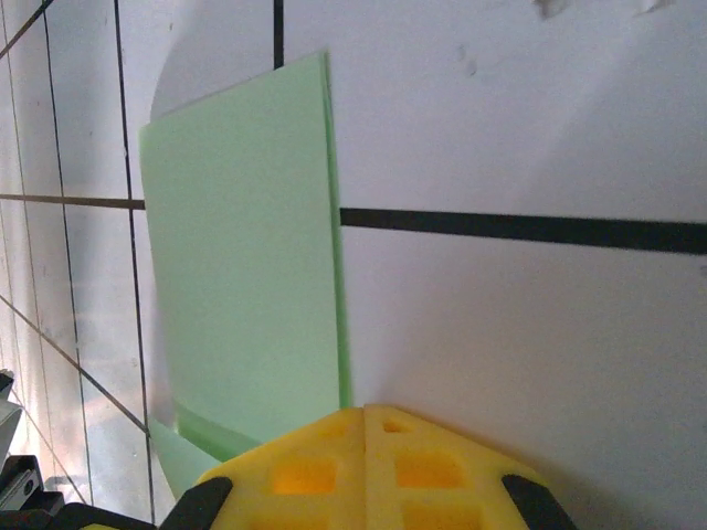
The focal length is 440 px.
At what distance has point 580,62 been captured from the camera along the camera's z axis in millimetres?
60

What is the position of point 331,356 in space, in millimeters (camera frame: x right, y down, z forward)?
(-5, 20, 103)

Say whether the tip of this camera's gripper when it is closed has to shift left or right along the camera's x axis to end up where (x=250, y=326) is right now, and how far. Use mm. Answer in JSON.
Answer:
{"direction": "left", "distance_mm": 32}

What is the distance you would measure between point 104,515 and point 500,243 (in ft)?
0.630

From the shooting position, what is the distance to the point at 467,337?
0.254ft

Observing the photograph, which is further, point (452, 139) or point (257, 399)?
point (257, 399)

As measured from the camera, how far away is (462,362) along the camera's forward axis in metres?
0.079

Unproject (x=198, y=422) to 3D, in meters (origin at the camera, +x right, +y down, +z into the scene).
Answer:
(-0.056, 0.055, 0.157)

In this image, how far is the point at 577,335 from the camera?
65mm

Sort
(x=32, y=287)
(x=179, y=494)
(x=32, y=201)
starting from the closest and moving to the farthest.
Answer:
(x=179, y=494) → (x=32, y=201) → (x=32, y=287)

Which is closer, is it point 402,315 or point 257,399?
point 402,315

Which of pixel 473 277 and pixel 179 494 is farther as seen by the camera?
pixel 179 494

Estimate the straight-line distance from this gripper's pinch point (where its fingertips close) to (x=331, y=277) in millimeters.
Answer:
34

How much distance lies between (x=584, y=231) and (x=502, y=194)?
14mm

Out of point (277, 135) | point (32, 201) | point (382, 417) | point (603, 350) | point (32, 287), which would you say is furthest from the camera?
point (32, 287)

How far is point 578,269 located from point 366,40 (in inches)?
2.30

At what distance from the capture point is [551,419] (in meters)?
0.069

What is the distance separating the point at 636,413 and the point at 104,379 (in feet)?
0.795

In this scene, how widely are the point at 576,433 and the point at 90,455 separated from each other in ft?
0.970

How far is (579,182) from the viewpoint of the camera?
0.203 ft

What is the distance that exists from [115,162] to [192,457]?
12.4 cm

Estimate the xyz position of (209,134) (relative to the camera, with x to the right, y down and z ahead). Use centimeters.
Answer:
(-4.3, -4.0, 12.9)

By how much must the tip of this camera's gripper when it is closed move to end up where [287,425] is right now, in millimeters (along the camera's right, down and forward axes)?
(-20, 8, 25)

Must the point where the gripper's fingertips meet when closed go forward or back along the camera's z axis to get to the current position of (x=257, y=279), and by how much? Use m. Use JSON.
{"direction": "forward", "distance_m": 0.027}

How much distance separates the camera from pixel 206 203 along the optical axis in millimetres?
135

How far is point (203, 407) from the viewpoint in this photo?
0.498 feet

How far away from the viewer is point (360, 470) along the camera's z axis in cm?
6.5
